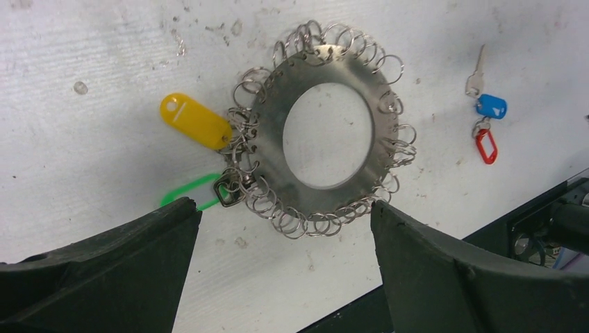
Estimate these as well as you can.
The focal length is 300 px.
Suppose a gust pushed the small silver key at (475, 83) leftward in the camera's view. Would that bring it nearer to the yellow tag at (191, 118) side to side?
A: yes B: no
A: yes
If the small silver key at (475, 83) stays put and the yellow tag at (191, 118) is nudged sideways toward it, is the yellow tag at (191, 118) nudged left or right?
A: left B: right
B: right
A rangefinder aimed at the small silver key at (475, 83) accidentally measured the yellow tag at (191, 118) instead. Is the resulting reading for the small silver key at (475, 83) too low or too high?
A: too low B: too high
A: too low
Is it correct to say that the blue tag at (492, 105) sits farther from the camera than the yellow tag at (191, 118)?
A: yes B: no
A: yes
